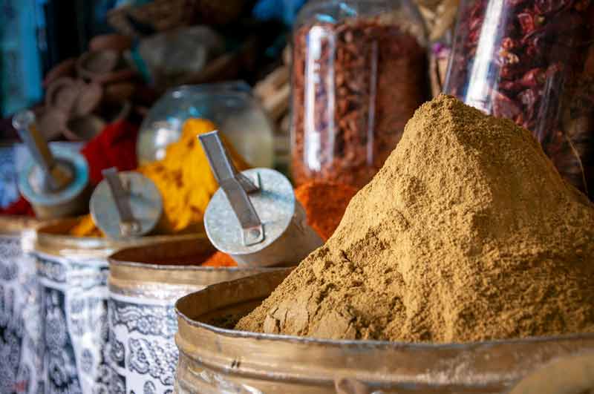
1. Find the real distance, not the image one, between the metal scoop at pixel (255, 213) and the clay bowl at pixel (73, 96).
around 173 cm
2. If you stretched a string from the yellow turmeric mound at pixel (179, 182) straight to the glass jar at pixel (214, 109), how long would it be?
around 43 cm
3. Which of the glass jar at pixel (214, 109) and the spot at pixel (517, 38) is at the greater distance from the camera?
the glass jar at pixel (214, 109)
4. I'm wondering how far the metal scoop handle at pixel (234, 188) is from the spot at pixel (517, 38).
around 39 cm
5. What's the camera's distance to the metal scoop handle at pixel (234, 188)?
around 122 cm
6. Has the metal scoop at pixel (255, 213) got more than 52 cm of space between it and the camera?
yes
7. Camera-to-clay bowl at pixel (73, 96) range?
around 287 cm
